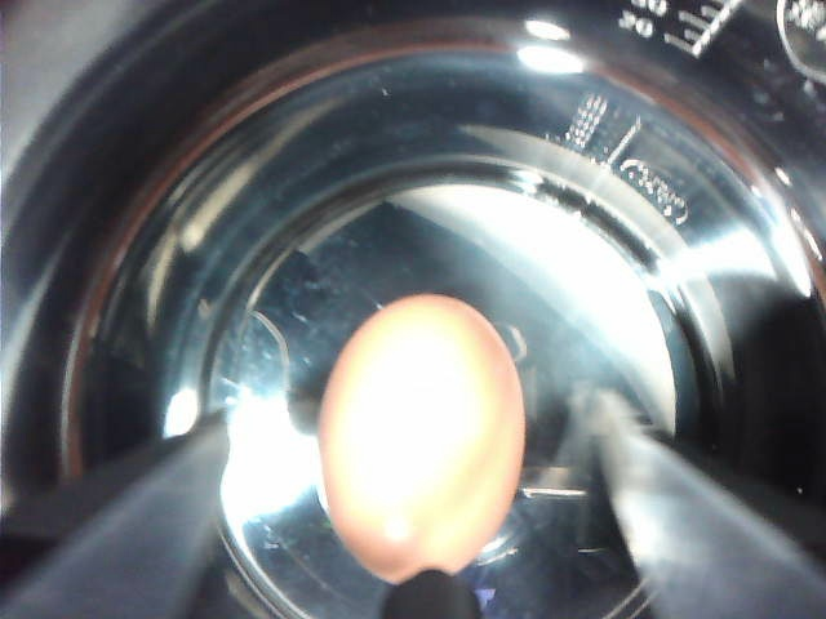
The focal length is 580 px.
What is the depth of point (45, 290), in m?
0.113
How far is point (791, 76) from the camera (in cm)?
9.5
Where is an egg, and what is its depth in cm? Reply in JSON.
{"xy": [422, 432], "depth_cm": 10.1}
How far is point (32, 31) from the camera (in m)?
0.088
